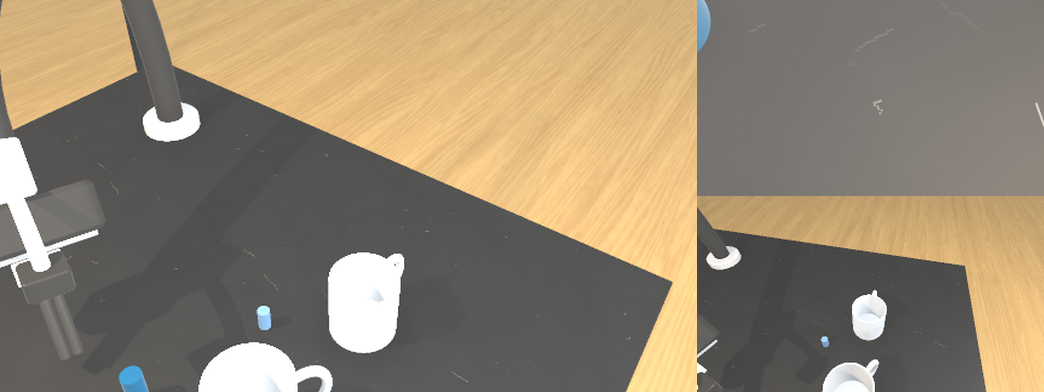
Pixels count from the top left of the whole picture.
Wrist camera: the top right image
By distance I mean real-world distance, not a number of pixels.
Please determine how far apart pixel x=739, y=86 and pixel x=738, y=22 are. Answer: 0.6 in.
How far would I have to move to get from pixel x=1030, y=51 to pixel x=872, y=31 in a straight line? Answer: 1.7 in.
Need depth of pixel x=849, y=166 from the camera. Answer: 6.0 in.
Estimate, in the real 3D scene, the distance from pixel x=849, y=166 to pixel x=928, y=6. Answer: 1.8 in.
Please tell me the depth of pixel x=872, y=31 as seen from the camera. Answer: 6.2 in.
